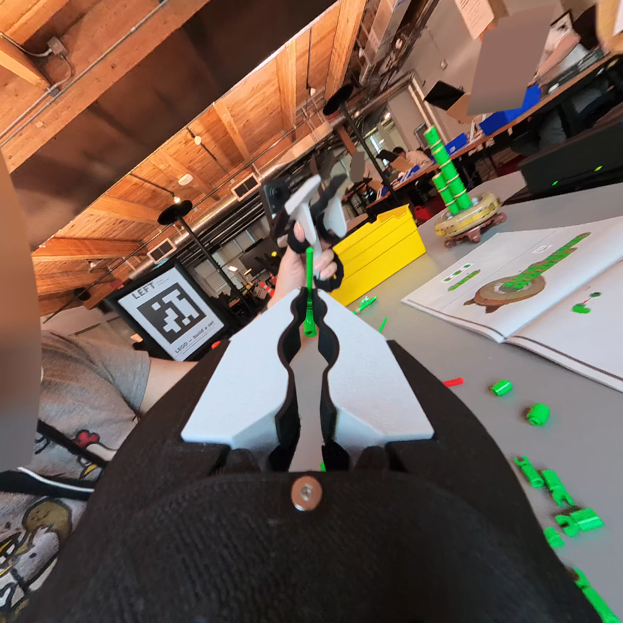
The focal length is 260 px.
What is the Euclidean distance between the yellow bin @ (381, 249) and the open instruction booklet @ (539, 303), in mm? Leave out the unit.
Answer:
328
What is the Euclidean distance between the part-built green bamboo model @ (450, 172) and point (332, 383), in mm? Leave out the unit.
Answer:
454
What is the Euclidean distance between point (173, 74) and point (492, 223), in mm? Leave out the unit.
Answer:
3187
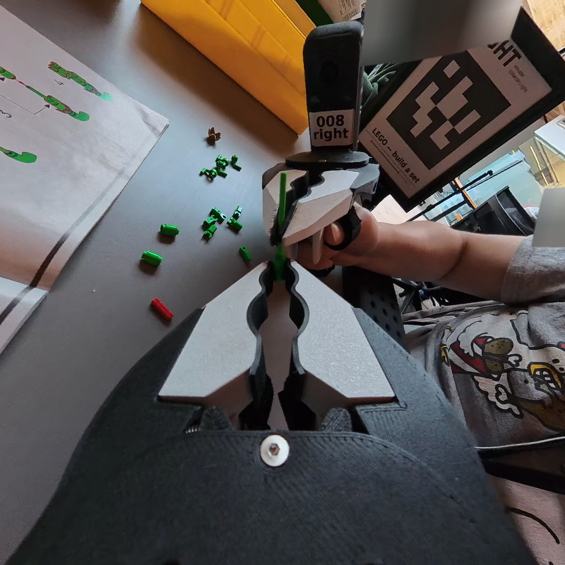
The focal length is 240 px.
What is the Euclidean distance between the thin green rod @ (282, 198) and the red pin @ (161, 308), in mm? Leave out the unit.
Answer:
98
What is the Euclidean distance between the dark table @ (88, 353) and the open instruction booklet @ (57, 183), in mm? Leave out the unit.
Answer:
105
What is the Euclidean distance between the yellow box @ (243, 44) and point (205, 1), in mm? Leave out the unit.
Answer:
56
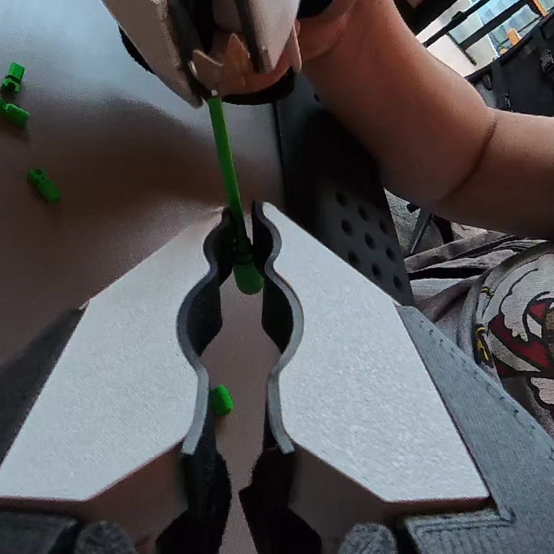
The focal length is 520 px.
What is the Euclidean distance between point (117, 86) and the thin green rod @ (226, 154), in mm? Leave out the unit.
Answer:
151
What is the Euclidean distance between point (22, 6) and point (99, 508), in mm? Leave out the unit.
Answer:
234
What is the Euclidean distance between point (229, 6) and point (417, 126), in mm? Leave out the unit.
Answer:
215
